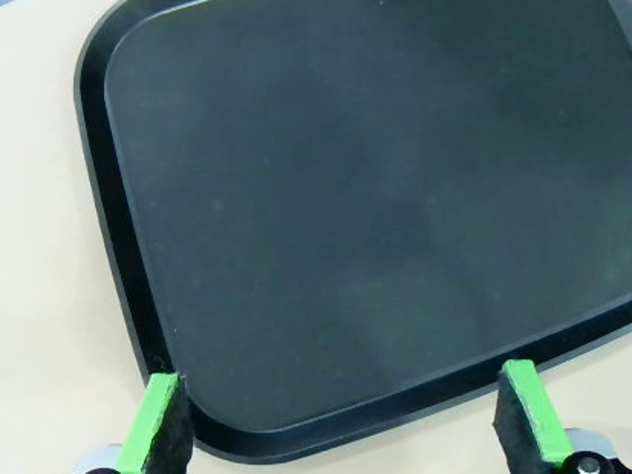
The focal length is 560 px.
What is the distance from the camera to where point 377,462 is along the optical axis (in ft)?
0.882

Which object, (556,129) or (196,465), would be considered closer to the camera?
(196,465)

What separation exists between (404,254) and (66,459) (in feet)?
0.696

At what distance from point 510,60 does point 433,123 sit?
64 mm

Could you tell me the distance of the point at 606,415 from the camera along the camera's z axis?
0.275m

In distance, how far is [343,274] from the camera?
0.907 feet

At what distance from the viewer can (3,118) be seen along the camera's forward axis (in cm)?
28.3

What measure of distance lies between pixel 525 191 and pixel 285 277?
0.448 feet

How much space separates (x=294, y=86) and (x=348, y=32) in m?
0.044

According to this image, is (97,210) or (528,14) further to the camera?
(528,14)

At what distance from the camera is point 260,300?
27.3 centimetres

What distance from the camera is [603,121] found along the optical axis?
293 mm

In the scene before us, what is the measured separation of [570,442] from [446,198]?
19.7cm

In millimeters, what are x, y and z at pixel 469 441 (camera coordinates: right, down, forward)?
(80, 108, 272)

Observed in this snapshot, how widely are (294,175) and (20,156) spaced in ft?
0.514

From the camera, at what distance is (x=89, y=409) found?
0.266 metres

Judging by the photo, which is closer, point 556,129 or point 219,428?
point 219,428

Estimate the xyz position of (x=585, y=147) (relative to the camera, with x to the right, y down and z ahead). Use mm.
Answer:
(154, -51, 290)

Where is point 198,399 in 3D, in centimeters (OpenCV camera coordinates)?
(-6.0, 8.2, 26.7)

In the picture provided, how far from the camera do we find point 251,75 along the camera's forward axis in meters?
0.288

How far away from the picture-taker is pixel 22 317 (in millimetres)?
270
